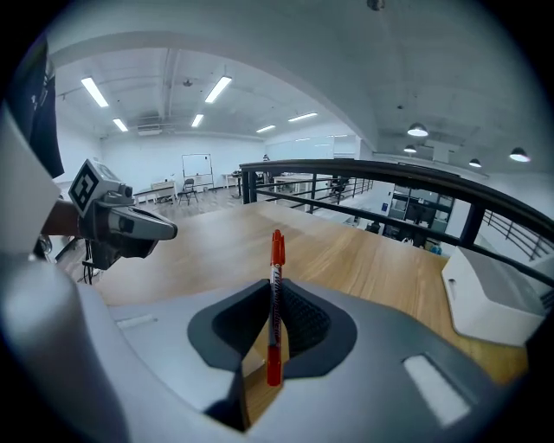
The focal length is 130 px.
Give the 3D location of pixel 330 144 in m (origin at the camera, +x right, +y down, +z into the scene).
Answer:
(1.995, -2.697, 4.410)

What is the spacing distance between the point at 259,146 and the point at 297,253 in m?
6.680

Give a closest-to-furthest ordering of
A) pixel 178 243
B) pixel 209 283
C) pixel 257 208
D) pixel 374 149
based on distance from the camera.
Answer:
1. pixel 209 283
2. pixel 178 243
3. pixel 257 208
4. pixel 374 149

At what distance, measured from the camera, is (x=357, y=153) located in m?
3.973

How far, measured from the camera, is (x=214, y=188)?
5.623m

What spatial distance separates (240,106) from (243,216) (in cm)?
520.0

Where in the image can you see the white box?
(498, 298)

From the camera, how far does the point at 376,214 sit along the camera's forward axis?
1.680 feet

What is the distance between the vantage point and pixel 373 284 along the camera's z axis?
0.218m

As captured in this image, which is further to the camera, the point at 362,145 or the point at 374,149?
the point at 374,149

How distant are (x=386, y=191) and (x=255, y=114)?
22.383 feet

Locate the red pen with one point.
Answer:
[274,298]

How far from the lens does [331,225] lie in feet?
1.639

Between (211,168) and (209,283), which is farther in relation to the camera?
(211,168)

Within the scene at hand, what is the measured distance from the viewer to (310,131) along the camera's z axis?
4.675 metres

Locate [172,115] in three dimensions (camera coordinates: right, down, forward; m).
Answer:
(-4.007, -3.849, 3.429)

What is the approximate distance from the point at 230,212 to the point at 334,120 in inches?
212.36

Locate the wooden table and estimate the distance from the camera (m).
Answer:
(363, 260), 0.294 m

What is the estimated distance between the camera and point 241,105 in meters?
3.688

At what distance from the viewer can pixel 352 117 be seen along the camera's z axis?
237.1 cm
